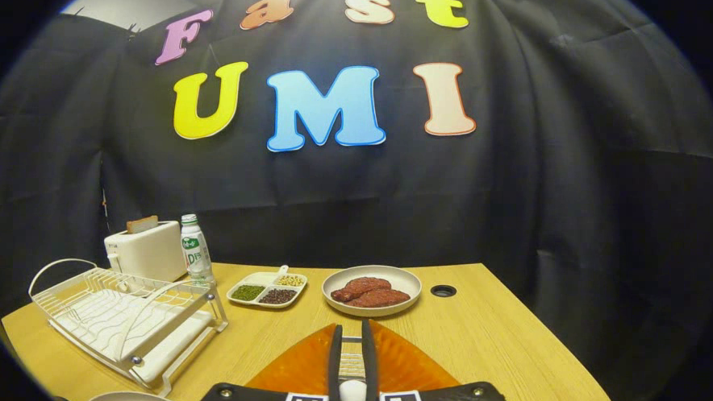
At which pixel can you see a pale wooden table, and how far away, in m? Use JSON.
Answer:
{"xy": [502, 347], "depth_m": 0.284}

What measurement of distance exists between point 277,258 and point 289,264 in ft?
0.14

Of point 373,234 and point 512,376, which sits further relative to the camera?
point 373,234

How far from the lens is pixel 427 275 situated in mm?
631

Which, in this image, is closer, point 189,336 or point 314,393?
point 314,393

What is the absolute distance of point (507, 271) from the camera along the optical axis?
0.76 meters

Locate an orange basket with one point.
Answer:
(405, 365)

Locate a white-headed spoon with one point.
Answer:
(352, 392)

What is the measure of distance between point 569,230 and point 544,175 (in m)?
0.22

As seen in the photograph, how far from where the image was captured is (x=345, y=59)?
76.0 cm

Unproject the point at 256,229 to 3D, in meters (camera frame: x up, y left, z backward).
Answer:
(-0.099, 0.311, -0.781)

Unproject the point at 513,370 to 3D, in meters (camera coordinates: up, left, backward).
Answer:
(-0.245, -0.205, -0.224)

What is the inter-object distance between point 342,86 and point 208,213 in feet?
2.09

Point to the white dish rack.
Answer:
[127, 319]

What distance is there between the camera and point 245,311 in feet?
1.44

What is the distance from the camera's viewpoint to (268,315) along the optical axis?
1.413 ft

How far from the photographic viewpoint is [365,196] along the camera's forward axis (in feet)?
2.56

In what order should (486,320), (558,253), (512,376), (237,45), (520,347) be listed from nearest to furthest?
(512,376)
(520,347)
(486,320)
(558,253)
(237,45)

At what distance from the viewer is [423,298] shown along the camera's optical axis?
496mm

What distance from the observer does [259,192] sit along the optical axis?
777 mm

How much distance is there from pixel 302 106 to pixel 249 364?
30.38 inches

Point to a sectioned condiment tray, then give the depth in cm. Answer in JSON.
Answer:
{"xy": [268, 290], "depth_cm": 51.7}
